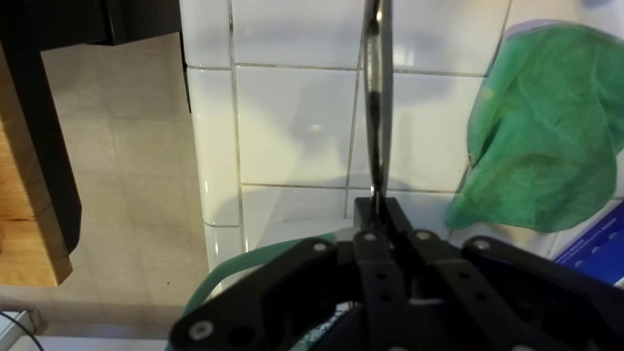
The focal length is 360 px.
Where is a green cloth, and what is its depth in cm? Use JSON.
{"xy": [546, 137], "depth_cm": 30.8}
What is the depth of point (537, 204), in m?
0.341
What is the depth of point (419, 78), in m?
0.302
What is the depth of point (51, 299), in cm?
171.9
